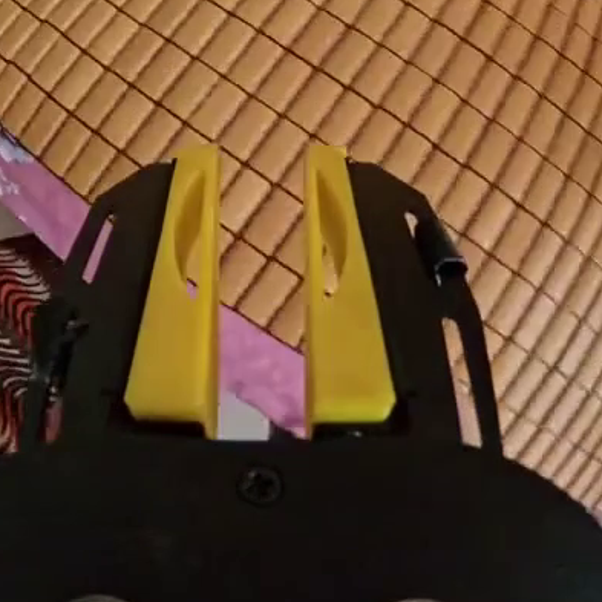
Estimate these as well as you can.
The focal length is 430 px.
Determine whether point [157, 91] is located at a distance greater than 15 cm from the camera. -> Yes
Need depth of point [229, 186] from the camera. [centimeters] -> 30.3
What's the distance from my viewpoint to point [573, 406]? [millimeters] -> 363
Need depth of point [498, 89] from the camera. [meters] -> 0.301
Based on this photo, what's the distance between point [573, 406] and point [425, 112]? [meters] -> 0.299
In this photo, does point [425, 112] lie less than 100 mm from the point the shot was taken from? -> No
